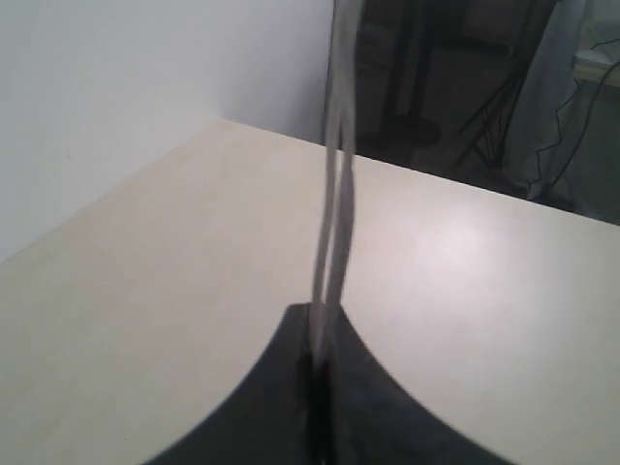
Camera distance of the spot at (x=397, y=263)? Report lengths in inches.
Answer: 23.6
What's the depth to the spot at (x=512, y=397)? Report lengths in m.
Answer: 0.453
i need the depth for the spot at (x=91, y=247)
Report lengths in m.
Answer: 0.588
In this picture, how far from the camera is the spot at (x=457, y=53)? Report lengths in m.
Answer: 3.260
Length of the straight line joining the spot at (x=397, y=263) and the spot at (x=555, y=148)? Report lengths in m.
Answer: 1.163
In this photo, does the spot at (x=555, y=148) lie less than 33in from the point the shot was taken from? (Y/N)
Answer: N
